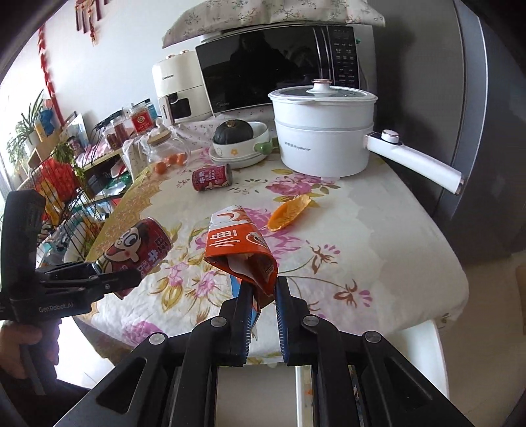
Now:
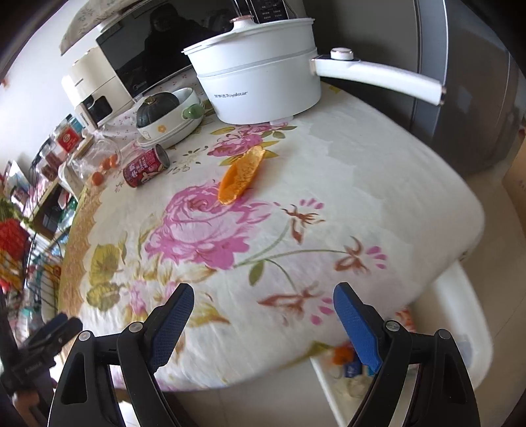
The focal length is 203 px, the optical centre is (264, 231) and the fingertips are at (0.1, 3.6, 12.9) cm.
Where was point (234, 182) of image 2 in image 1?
[282, 217]
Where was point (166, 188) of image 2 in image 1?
[225, 201]
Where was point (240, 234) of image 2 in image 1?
[275, 254]
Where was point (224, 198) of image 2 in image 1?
[271, 226]
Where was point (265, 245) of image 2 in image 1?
[291, 267]
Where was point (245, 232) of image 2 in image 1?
[279, 254]
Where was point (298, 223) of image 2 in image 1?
[318, 259]
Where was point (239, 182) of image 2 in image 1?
[285, 218]
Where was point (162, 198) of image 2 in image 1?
[220, 208]
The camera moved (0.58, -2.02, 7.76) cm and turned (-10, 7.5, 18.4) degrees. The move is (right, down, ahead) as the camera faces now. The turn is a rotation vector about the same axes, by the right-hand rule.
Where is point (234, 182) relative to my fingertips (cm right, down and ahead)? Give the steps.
In image 1: (282, 217)
Lens distortion: small
With the camera's turn undone = (282, 217) rotated by (10, -7.5, -18.4) degrees = (245, 180)
Disparity in x = 245 − 234 = 11 px
Pixels from centre = 245 − 264 = -19 px
Depth = (focal length × move right − pixels from centre × move ahead) / disparity = (203 × 0.58 − (-19) × 7.76) / 11 = (117.74 − (-147.44)) / 11 = 265.18 / 11 = 24.1 cm
Right of the camera ≈ -3.7 cm
Down from the camera ≈ -5.9 cm
From the fingertips = (right, down, depth) − fingertips = (-3.7, -5.9, 24.1) − (0.1, 3.6, 12.9) = (-3.8, -9.5, 11.2) cm
Between the fingers? no
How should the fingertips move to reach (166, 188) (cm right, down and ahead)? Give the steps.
In image 1: (225, 201)
Lens distortion: too large to triangulate
Estimated depth ≈ 30.5 cm
Right of the camera ≈ -16.4 cm
Down from the camera ≈ -7.2 cm
From the fingertips = (right, down, depth) − fingertips = (-16.4, -7.2, 30.5) − (0.1, 3.6, 12.9) = (-16.5, -10.8, 17.6) cm
Between the fingers? no
